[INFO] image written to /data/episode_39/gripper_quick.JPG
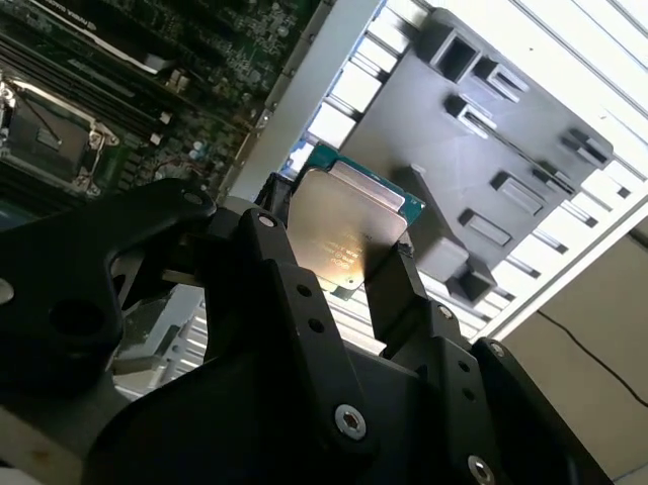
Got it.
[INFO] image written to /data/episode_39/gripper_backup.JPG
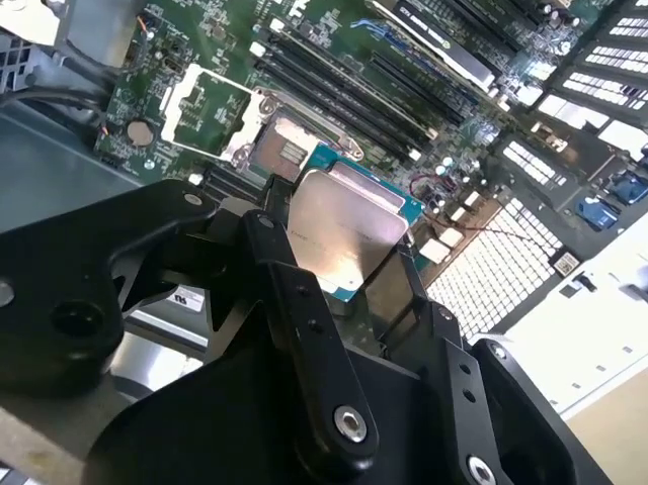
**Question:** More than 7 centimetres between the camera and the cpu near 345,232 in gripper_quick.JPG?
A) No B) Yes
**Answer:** B) Yes

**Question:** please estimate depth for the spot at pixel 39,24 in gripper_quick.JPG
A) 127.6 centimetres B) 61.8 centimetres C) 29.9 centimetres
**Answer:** C) 29.9 centimetres

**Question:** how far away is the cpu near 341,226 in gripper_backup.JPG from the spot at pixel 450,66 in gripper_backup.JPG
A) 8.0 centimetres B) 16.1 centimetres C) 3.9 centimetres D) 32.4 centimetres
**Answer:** B) 16.1 centimetres

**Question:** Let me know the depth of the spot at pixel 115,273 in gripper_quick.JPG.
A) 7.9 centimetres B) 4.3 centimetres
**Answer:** A) 7.9 centimetres

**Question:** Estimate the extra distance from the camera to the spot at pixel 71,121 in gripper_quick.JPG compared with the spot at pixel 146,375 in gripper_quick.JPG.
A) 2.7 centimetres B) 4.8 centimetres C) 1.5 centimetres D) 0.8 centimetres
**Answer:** B) 4.8 centimetres

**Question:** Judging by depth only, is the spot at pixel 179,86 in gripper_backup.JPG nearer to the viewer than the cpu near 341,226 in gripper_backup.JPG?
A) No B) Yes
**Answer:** A) No

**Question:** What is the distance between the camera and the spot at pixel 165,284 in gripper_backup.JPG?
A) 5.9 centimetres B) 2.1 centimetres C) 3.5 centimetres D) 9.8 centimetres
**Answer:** D) 9.8 centimetres

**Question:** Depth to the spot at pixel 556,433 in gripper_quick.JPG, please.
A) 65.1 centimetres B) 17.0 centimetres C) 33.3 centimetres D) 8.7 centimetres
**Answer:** D) 8.7 centimetres

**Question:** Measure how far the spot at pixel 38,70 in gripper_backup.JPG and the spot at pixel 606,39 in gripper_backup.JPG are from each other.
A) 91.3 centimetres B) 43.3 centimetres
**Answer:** B) 43.3 centimetres

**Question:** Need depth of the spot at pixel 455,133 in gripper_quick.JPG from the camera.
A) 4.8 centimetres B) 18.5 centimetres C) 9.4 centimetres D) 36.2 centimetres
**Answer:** D) 36.2 centimetres

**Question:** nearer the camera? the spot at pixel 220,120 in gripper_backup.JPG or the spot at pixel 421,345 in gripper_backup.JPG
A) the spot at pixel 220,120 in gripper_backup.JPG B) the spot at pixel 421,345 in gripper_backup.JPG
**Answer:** B) the spot at pixel 421,345 in gripper_backup.JPG

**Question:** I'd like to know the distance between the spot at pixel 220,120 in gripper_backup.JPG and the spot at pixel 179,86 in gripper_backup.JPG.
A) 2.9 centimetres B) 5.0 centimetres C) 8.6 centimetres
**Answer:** B) 5.0 centimetres

